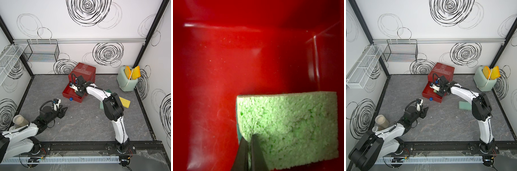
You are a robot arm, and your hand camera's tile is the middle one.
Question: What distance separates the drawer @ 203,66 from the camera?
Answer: 11 centimeters

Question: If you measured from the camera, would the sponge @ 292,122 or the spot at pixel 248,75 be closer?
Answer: the sponge @ 292,122

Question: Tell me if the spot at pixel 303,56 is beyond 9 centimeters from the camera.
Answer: yes

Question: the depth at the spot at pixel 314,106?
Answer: 11 centimeters

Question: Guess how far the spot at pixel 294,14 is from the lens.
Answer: 12 centimeters

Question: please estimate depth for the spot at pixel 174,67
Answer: 10 centimeters

